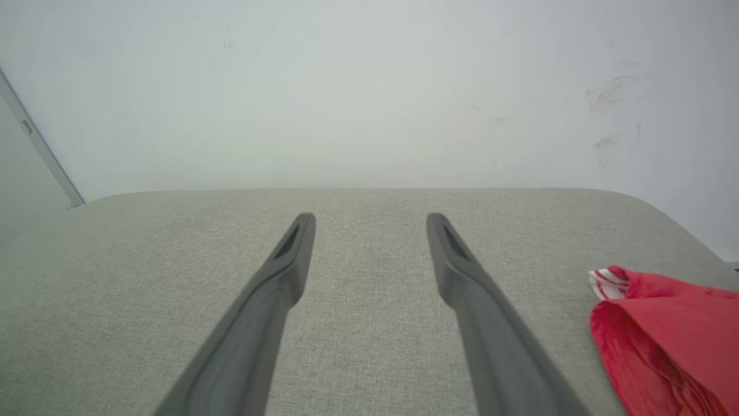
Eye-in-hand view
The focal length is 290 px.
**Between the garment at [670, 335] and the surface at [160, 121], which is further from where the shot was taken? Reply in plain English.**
Seen from the camera, of the surface at [160, 121] and the garment at [670, 335] the further one is the surface at [160, 121].

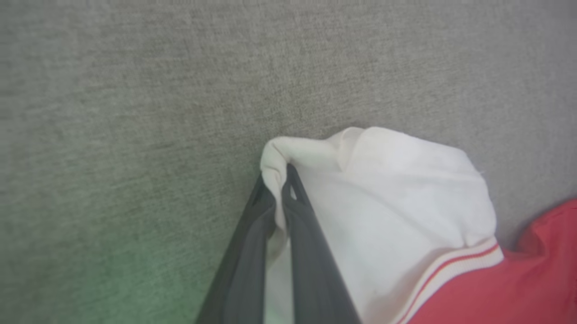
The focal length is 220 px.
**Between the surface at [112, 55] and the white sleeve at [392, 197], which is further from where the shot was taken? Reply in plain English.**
Seen from the camera, of the white sleeve at [392, 197] and the surface at [112, 55] the further one is the white sleeve at [392, 197].

